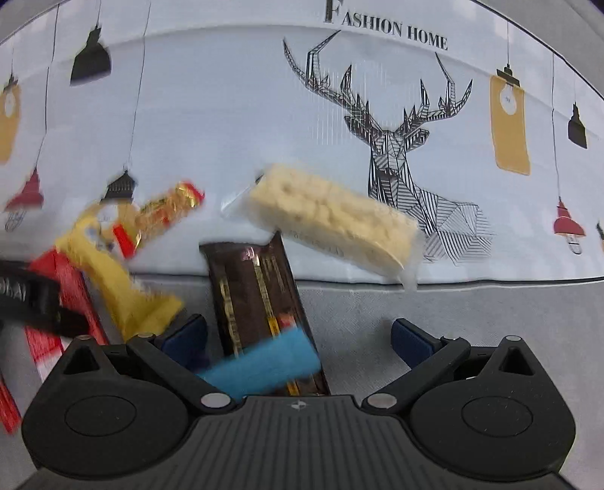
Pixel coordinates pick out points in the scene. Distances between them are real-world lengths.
Between point x=207, y=233 and point x=351, y=375, the distance is 12.0cm.
Point x=442, y=217 lies at roughly 19.8cm from the camera.
Along the camera's viewing axis, point x=366, y=268 is 17.0cm out.
